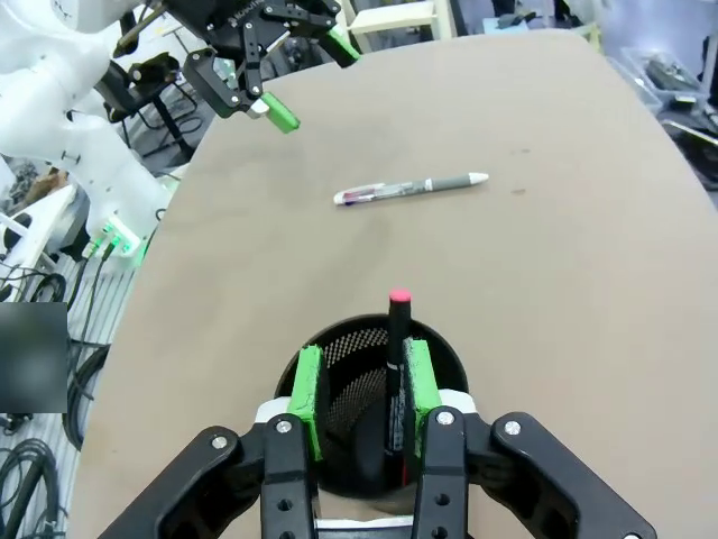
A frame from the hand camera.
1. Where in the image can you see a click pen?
(408, 189)
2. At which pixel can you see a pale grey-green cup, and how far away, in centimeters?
Not in view
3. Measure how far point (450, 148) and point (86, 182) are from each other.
57.0 cm
